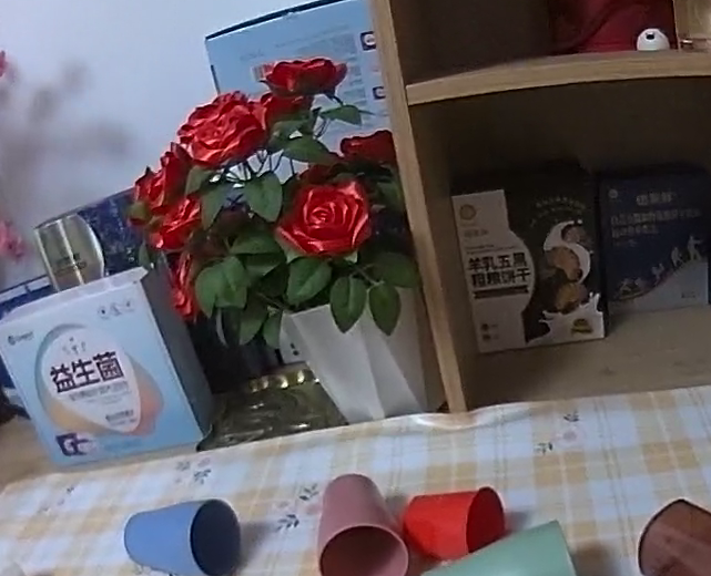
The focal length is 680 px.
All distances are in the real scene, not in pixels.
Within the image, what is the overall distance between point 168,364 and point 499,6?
0.630 meters

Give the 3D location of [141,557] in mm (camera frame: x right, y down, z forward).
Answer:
(-214, 239, 596)

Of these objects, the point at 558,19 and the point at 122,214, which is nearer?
the point at 558,19

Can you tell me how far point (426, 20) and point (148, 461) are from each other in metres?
0.637

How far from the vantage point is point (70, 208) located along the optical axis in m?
1.130

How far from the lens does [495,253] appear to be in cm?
85.5

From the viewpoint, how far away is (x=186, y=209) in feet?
2.043

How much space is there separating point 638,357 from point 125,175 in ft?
2.749

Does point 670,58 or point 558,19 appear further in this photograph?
point 558,19

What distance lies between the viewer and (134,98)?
1.041m

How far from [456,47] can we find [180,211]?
0.471 meters

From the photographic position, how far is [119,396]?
0.887 metres

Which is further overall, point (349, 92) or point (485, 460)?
point (349, 92)

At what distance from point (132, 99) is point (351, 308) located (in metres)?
0.646

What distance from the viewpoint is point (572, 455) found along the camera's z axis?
0.615m

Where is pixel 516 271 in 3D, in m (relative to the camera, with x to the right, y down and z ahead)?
(0.202, -0.022, 0.859)

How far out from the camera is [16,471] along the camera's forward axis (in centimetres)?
99.7

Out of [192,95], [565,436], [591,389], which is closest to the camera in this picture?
[565,436]

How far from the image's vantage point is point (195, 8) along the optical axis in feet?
3.183

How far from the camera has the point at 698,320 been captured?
2.818ft

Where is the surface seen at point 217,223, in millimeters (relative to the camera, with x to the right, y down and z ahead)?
(-127, -62, 624)

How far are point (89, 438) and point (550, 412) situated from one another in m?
0.642

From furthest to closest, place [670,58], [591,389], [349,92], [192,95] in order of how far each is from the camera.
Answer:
1. [192,95]
2. [349,92]
3. [591,389]
4. [670,58]
